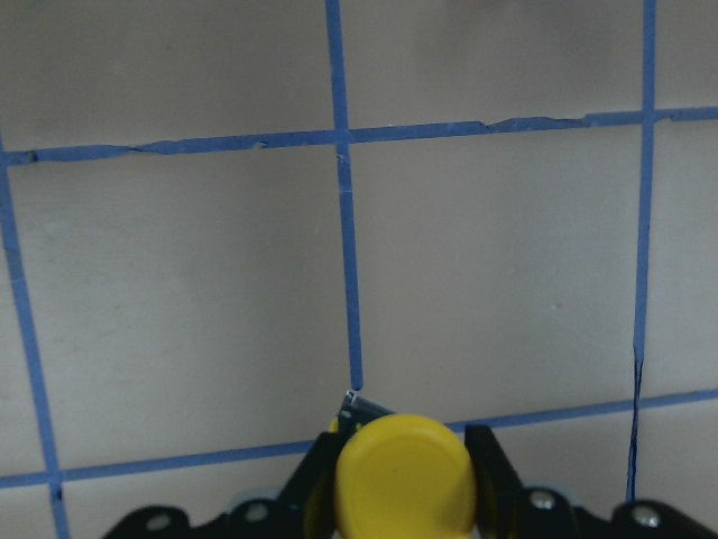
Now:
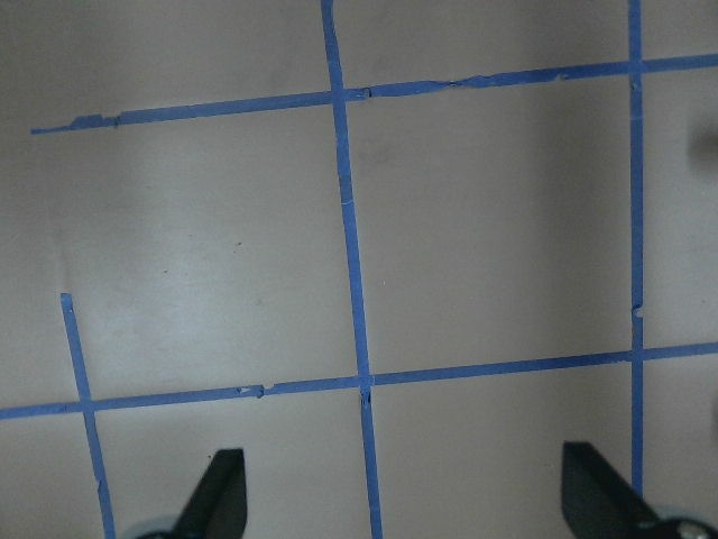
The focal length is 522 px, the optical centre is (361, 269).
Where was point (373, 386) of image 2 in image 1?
[63, 483]
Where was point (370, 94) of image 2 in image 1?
[36, 159]
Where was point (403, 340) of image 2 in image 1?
[97, 431]
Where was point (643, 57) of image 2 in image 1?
[349, 126]
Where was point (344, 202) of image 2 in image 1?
[14, 279]
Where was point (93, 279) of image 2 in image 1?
out of view
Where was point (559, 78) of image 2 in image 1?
[257, 146]
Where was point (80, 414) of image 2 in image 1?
out of view
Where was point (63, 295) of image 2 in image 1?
out of view
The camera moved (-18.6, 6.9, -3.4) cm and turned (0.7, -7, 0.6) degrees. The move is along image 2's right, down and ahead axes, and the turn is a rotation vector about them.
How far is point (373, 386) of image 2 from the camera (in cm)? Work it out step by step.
In image 1: (63, 483)
Lens distortion: small
Without the rotation = (63, 483) rotated by (-0.7, 7, -0.6) degrees = (143, 480)
Disparity in x = 143 - 373 = -230 px
Pixels from centre = 143 - 361 = -218 px
Depth = (focal length × move right - pixels from centre × move ahead) / disparity = (522 × (-18.6) - (-218) × (-3.4)) / (-230) = (-9709.2 - 741.2) / (-230) = -10450.4 / (-230) = 45.4 cm
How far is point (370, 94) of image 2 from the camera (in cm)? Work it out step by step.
In image 1: (36, 159)
Lens distortion: small
Without the rotation = (36, 159) rotated by (-0.7, 7, -0.6) degrees = (118, 175)
Disparity in x = 118 - 370 = -252 px
Pixels from centre = 118 - 361 = -243 px
Depth = (focal length × move right - pixels from centre × move ahead) / disparity = (522 × (-18.6) - (-243) × (-3.4)) / (-252) = (-9709.2 - 826.2) / (-252) = -10535.4 / (-252) = 41.8 cm
